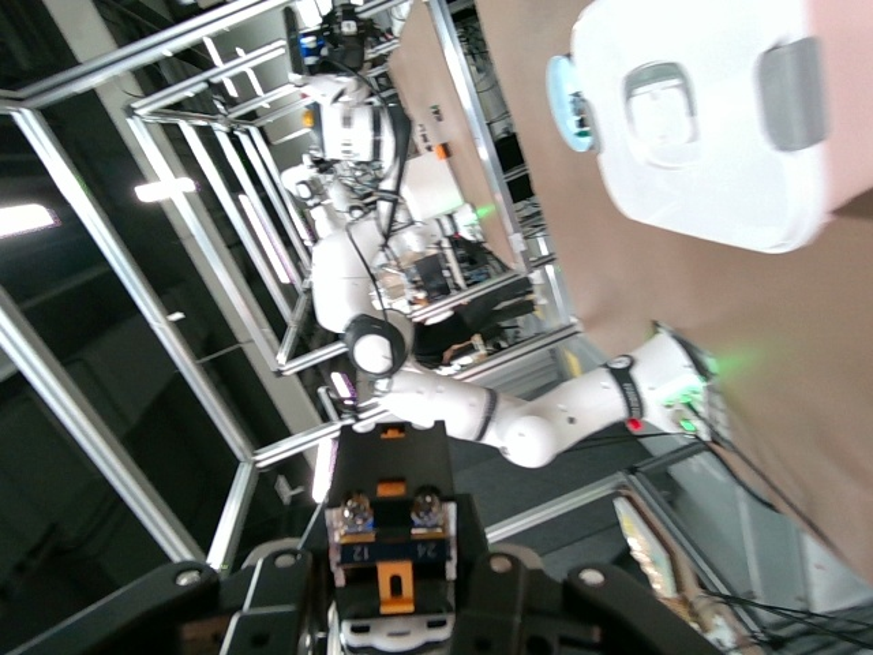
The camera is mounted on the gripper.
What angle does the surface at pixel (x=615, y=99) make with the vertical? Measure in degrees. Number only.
89
